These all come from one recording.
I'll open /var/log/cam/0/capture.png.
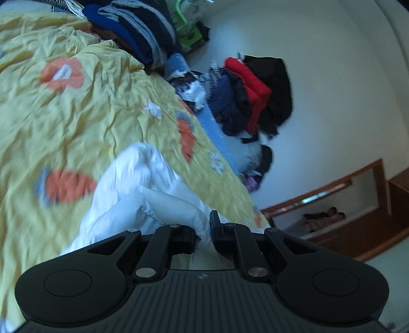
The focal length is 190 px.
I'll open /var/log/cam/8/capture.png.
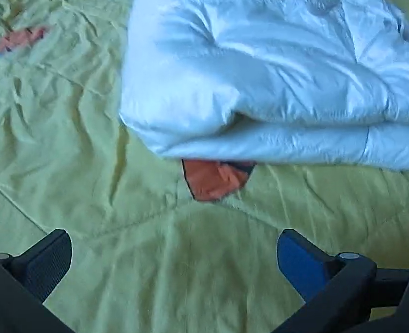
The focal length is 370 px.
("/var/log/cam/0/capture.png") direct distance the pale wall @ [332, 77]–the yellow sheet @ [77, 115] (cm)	242
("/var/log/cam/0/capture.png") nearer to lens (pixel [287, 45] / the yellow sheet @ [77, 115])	yellow sheet @ [77, 115]
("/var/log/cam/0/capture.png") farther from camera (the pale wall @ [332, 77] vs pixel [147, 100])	pale wall @ [332, 77]
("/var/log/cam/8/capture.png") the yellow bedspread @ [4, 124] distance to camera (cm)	27
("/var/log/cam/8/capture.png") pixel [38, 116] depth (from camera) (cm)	28
